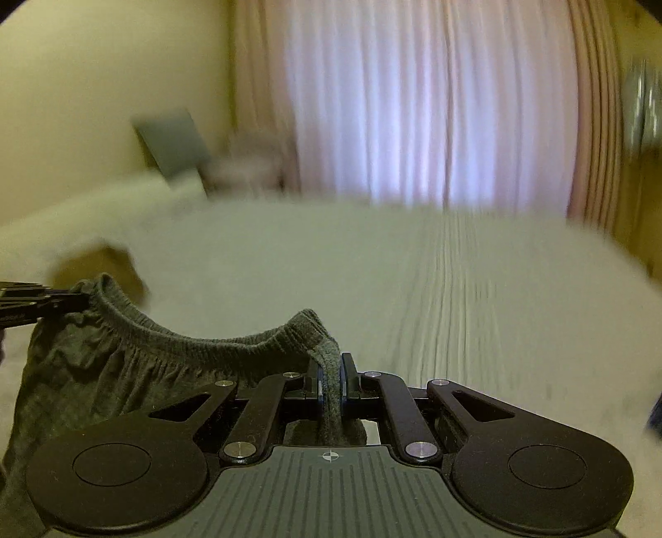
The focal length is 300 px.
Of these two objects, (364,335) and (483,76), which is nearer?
(364,335)

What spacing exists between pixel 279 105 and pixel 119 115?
40.58 inches

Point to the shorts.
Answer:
[137,356]

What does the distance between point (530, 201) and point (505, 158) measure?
0.305 m

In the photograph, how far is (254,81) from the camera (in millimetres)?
1687

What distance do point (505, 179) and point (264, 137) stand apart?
1525mm

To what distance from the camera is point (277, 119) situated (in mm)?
1790

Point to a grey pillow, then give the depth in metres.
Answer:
[174, 141], 1.337 metres

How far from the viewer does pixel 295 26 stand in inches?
56.71

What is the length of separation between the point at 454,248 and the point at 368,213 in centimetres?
41.2

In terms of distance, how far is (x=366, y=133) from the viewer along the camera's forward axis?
1.695 meters

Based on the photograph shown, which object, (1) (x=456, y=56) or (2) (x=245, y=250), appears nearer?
(2) (x=245, y=250)

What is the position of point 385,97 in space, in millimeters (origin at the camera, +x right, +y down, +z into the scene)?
(329, -1108, 1555)

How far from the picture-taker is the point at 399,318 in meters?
0.513

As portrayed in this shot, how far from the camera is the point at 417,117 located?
1.561 metres

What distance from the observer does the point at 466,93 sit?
1.396 metres

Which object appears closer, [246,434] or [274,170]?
[246,434]

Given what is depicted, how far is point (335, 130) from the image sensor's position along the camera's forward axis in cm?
173.8

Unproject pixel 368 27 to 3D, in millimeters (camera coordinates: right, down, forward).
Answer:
(230, -1536, 1355)
